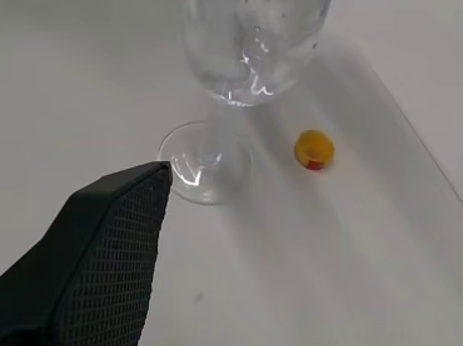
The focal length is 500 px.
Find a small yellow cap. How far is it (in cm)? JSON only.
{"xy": [314, 153], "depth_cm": 37.0}
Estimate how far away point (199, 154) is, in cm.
35.1
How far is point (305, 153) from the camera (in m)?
0.368
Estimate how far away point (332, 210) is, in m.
0.359
